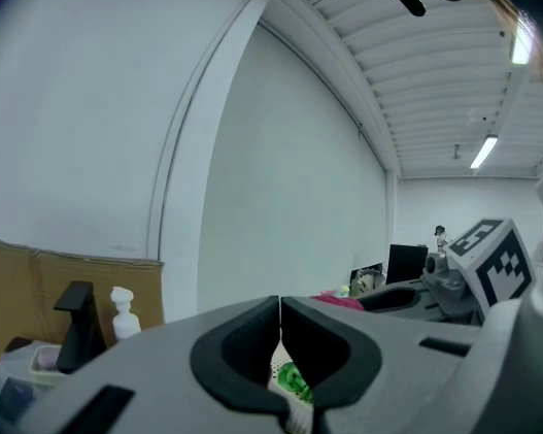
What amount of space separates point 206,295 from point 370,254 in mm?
2395

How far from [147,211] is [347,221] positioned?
160.2 cm

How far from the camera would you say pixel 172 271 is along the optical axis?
336mm

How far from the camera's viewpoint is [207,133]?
1.283 ft

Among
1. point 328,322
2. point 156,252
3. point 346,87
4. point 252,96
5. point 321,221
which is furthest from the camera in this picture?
point 346,87

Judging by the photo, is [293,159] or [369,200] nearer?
[293,159]

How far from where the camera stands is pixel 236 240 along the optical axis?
684mm

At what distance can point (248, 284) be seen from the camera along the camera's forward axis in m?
0.725

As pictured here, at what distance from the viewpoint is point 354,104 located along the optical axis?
1548 millimetres

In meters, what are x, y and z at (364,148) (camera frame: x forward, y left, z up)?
(1.992, -1.368, 1.030)

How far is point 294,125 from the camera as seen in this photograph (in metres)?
0.947

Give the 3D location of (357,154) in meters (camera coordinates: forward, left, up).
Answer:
(1.756, -1.087, 0.819)

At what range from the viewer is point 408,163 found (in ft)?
10.075

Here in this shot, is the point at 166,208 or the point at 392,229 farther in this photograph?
the point at 392,229

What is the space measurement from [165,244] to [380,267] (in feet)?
10.059

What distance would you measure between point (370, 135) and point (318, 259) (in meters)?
2.268

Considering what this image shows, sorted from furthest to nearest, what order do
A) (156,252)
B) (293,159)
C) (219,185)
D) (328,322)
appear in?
(293,159)
(219,185)
(156,252)
(328,322)

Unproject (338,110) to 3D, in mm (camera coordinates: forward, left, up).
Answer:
(1445, -725, 1187)

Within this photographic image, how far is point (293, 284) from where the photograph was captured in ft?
3.107

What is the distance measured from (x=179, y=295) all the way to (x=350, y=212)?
164.4 centimetres

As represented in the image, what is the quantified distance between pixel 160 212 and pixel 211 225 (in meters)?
0.281

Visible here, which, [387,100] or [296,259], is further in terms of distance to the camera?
[387,100]

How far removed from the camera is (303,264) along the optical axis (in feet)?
3.330
